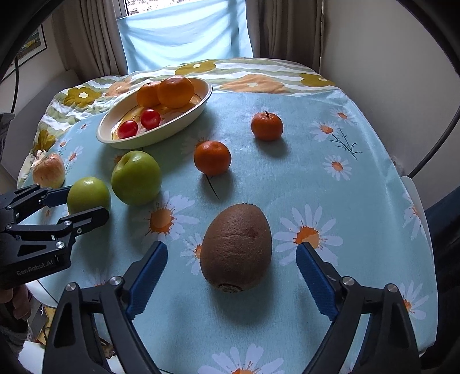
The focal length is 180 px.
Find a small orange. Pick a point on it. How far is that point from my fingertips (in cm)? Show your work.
Where the fingertips would meet: pixel (232, 245), depth ≈ 12.9 cm
Small orange: pixel (211, 156), depth ≈ 16.0 cm
Ahead = object depth − fingertip depth = 16.0 − 12.9 = 3.1 cm
Right of the fingertips ≈ -1.8 cm
Down from the fingertips ≈ -7.4 cm
Distance = √(ahead² + right² + down²) = √(3.1² + (-1.8)² + (-7.4)²) = 8.2 cm
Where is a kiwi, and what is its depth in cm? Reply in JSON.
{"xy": [235, 256], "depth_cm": 10.2}
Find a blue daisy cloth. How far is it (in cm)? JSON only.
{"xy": [326, 186], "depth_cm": 16.6}
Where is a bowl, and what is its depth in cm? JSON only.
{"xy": [174, 120], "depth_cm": 18.4}
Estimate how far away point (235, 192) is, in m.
0.17
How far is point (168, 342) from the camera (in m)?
0.10
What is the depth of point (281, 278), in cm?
12.3
